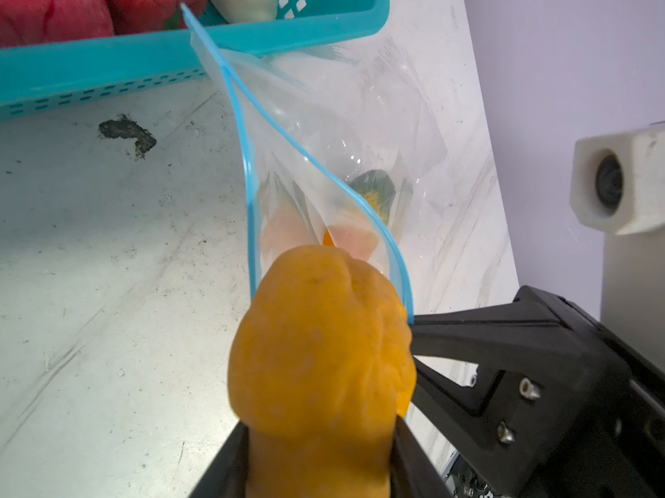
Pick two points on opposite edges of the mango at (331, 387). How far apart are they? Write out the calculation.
Real span ≈ 4.9 cm
Opposite edges: (228, 387), (414, 387)
Span in pixels = 414 - 228 = 186 px
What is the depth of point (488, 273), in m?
0.517
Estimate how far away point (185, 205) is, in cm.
22.0
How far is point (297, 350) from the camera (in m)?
0.072
